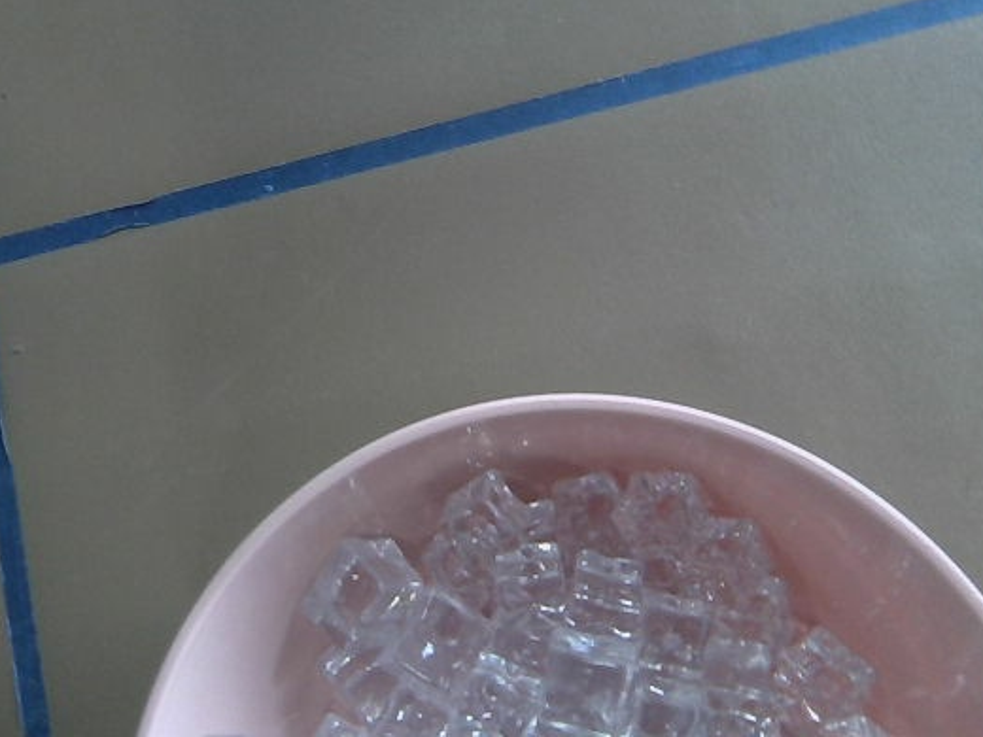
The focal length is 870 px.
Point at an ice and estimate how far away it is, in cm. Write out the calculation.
Location: (367, 581)
Edges: (333, 636), (394, 544)
Size in the image = √((394 − 333)² + (636 − 544)²) = 110 px
True size ≈ 3.1 cm
Depth = focal length × true size / size in the image = 870 × 3.1 / 110 = 24.5 cm
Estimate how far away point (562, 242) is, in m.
0.297
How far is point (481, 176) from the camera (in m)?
0.303
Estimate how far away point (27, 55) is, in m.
0.329
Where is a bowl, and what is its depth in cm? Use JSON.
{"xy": [866, 575], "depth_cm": 20.6}
